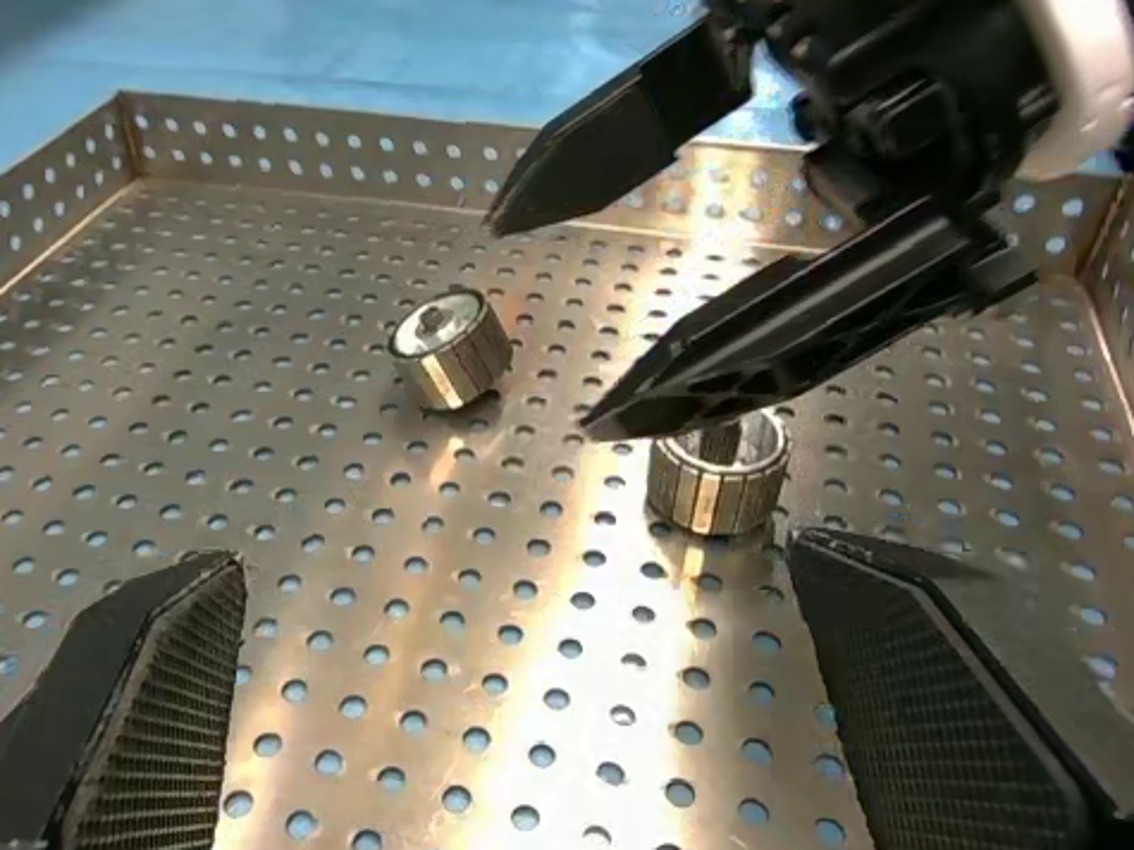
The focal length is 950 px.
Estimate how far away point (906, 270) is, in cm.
17.5
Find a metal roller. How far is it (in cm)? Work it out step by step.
Position in the image: (452, 347)
Edges: (405, 377), (497, 322)
Size in pixels = sqrt((497 - 405)**2 + (377 - 322)**2) = 107 px
Actual size ~ 3.2 cm
Distance = focal length * actual size / size in pixels = 950 * 3.2 / 107 = 28.4 cm
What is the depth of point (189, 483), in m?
0.273
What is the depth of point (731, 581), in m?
0.239
